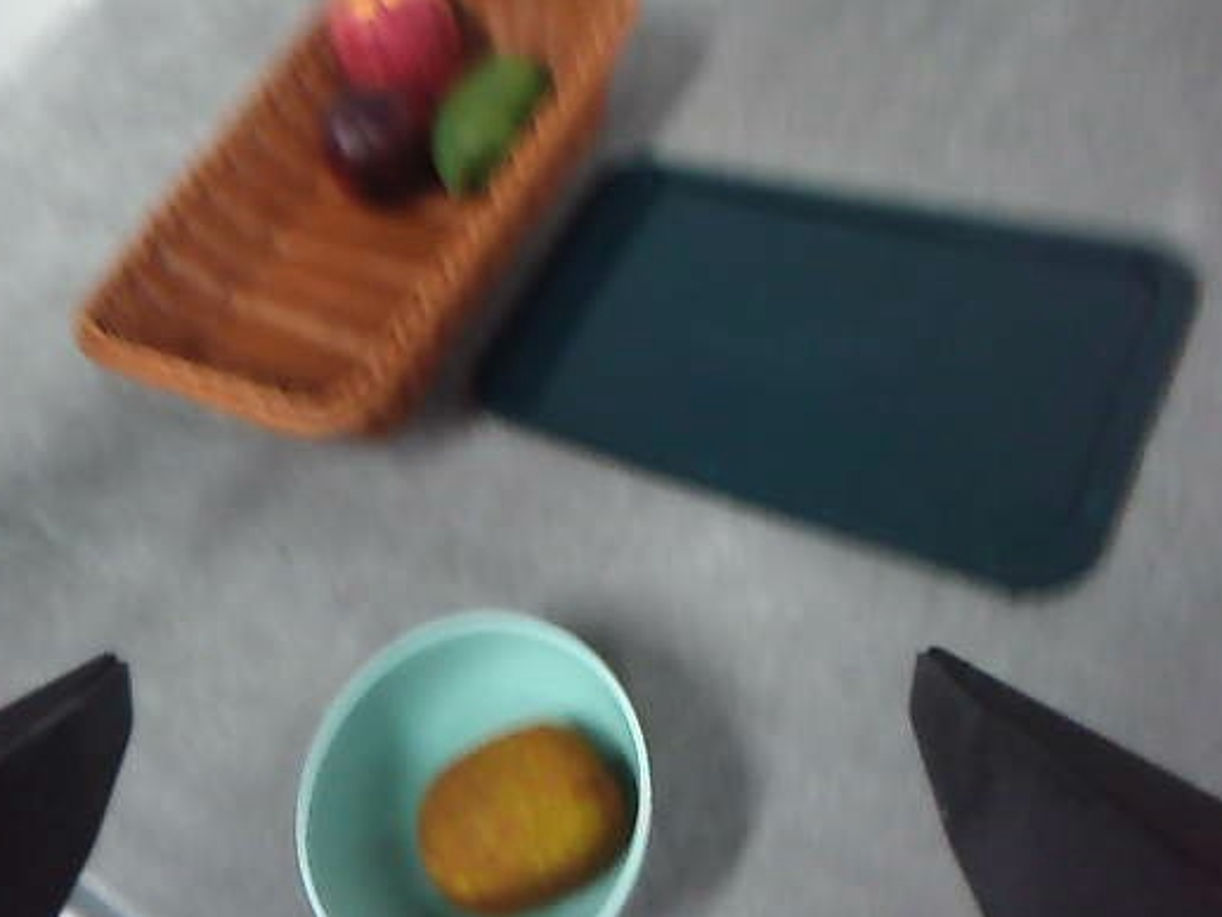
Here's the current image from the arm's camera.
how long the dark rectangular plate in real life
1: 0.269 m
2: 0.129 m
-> 1
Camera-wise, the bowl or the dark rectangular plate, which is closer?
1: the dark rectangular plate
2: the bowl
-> 2
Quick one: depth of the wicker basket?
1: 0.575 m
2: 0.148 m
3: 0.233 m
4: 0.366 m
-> 1
